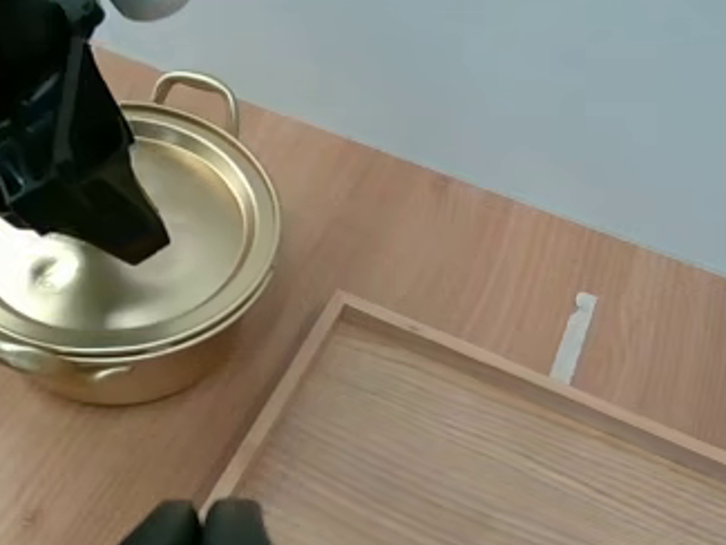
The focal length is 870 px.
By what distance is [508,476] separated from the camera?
1.412ft

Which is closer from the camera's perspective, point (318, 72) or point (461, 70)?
point (461, 70)

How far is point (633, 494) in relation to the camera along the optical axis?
43.2 cm

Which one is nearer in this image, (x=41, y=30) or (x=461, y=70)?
(x=41, y=30)

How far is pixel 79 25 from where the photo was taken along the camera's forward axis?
1.048 ft

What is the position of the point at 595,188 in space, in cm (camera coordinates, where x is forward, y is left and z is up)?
(54.9, -14.3, 5.2)

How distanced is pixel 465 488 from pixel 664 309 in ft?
0.618

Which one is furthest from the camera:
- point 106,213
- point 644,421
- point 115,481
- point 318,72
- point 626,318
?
point 318,72

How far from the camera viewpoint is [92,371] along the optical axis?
37.7 centimetres

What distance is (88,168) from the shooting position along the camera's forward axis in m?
0.323

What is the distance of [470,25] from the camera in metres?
0.507

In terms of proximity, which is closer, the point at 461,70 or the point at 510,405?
the point at 510,405

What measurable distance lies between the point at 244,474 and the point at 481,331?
0.172 meters

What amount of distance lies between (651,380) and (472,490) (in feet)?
0.450

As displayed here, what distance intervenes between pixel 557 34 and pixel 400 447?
0.243 metres

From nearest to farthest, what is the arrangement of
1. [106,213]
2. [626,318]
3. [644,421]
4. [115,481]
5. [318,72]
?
[106,213], [115,481], [644,421], [626,318], [318,72]

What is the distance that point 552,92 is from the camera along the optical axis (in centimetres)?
51.6

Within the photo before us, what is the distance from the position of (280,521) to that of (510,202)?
27.7 cm

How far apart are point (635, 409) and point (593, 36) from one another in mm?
204

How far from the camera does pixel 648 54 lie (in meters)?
0.478

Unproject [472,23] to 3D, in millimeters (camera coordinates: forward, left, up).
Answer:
(505, -62, 142)

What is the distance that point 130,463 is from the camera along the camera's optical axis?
41.5 centimetres

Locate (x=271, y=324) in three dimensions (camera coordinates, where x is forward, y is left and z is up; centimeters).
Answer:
(48.3, 5.2, -3.0)
